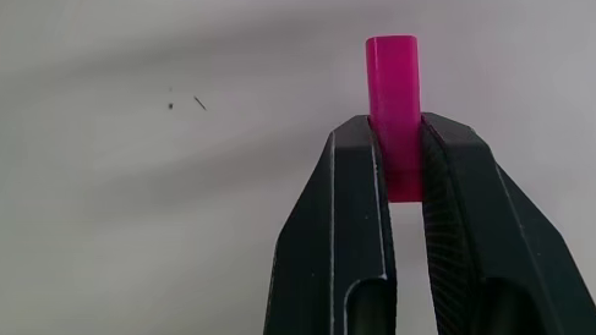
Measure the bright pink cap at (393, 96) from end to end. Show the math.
True size ≈ 3.2 cm
Edges: (390, 35), (400, 200)
Apparent size = √((400 - 390)² + (200 - 35)²) = 165 px
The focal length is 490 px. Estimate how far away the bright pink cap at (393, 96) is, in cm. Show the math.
Depth = focal length × true size / apparent size = 490 × 3.2 / 165 = 9.5 cm
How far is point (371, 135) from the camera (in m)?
0.09
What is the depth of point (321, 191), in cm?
7.1
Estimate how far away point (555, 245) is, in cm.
6.3
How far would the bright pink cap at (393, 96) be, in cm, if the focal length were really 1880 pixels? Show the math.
Depth = focal length × true size / apparent size = 1880 × 3.2 / 165 = 36.5 cm
